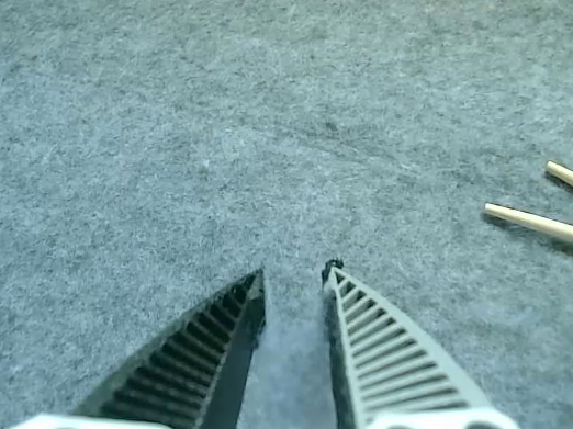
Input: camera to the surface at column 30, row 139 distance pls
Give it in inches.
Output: 10.5 inches
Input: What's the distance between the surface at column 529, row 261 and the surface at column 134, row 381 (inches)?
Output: 5.8 inches
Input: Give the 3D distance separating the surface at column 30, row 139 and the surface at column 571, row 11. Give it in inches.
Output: 11.2 inches
